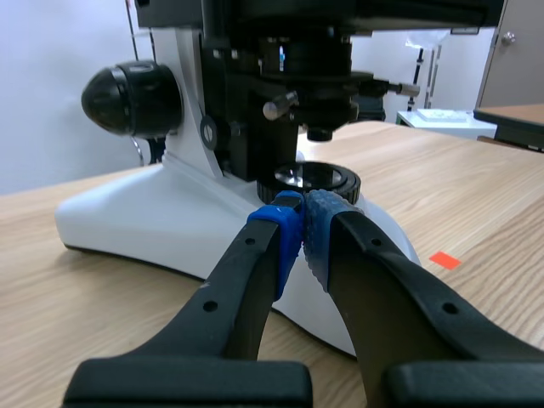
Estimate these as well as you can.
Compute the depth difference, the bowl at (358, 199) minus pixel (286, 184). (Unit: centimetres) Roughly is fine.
I can't tell, because I don't see any bowl.
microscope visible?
Yes.
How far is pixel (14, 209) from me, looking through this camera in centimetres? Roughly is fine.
Maybe 36 cm.
